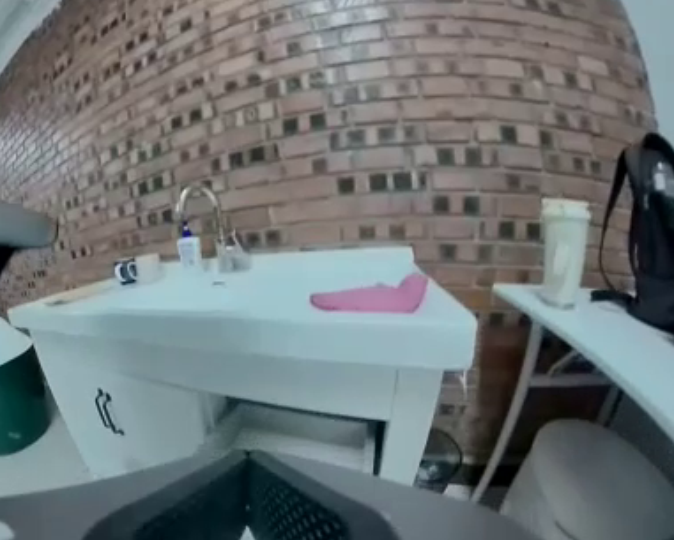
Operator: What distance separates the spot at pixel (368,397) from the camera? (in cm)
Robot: approximately 30.7cm
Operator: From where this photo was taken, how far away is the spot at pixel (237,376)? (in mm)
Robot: approximately 326mm
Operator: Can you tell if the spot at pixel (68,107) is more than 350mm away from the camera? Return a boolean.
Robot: true
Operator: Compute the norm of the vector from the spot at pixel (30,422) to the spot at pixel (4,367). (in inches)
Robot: approximately 14.8in
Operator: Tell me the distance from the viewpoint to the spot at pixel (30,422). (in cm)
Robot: approximately 62.3cm
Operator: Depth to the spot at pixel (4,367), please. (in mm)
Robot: approximately 535mm
